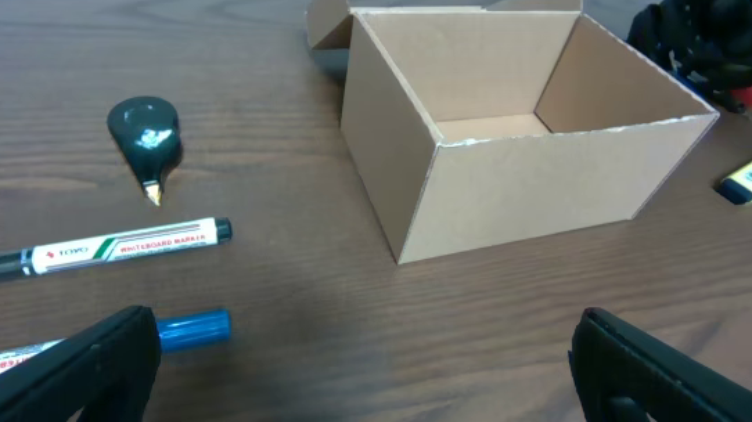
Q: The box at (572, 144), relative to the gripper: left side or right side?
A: Horizontally, the box at (572, 144) is offset from the gripper to the right.
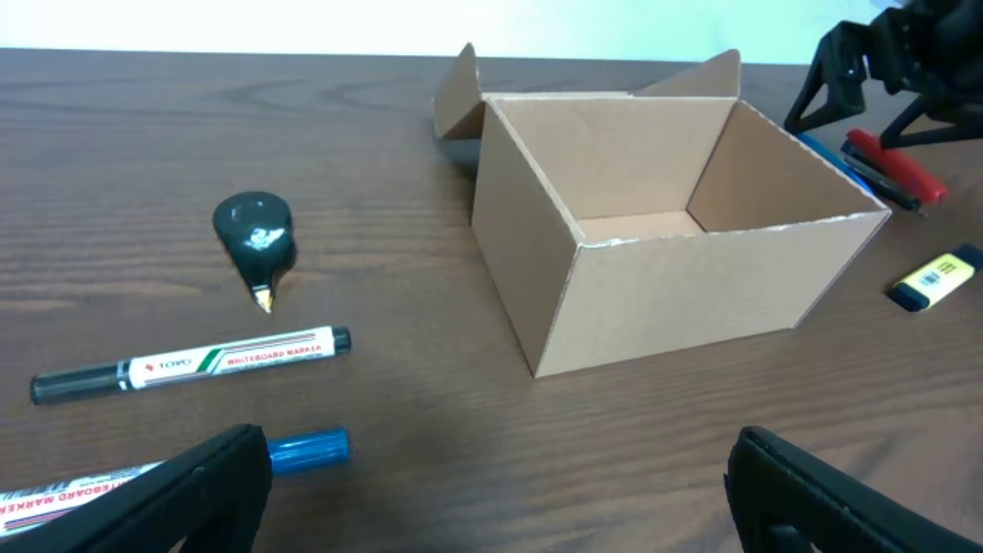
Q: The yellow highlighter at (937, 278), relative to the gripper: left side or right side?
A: Horizontally, the yellow highlighter at (937, 278) is offset from the gripper to the right.
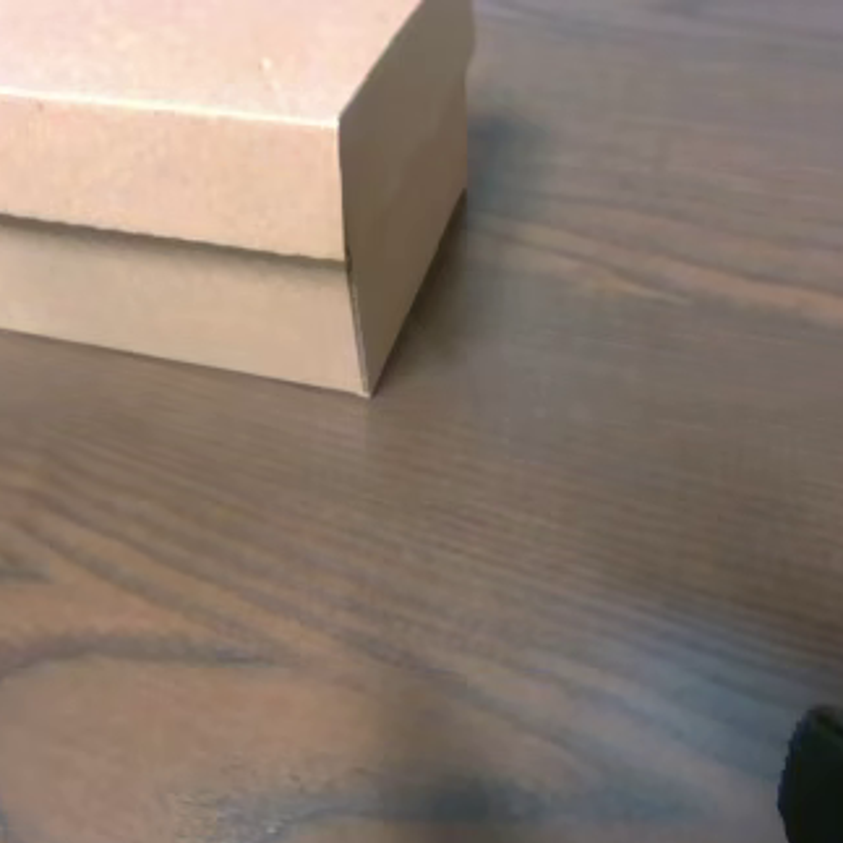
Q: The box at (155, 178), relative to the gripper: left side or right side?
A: Horizontally, the box at (155, 178) is offset from the gripper to the left.
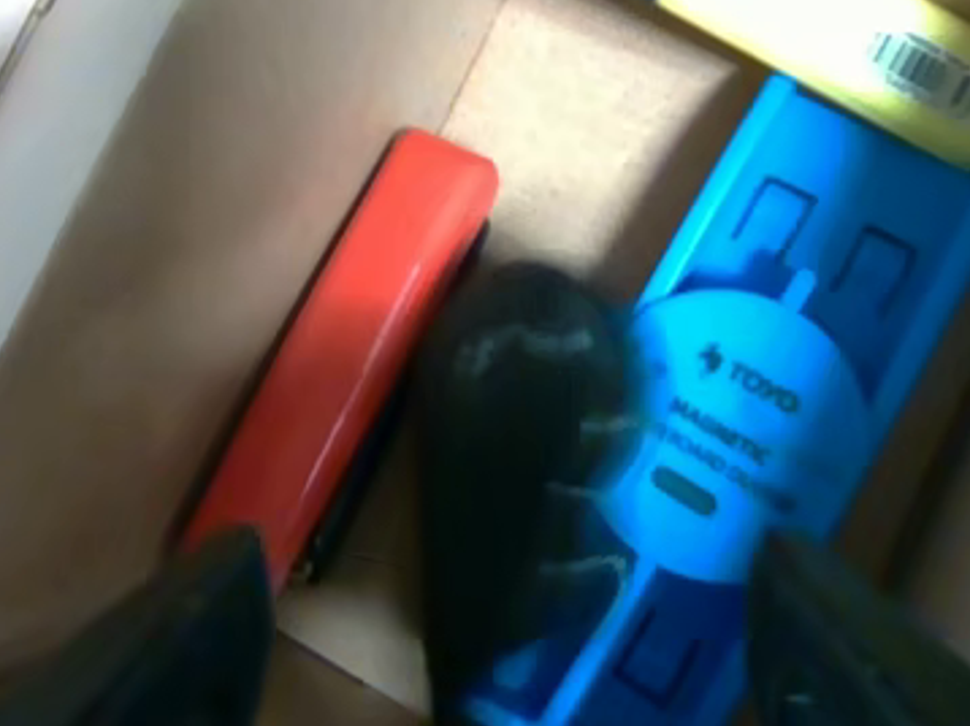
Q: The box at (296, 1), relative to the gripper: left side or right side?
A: Horizontally, the box at (296, 1) is offset from the gripper to the left.
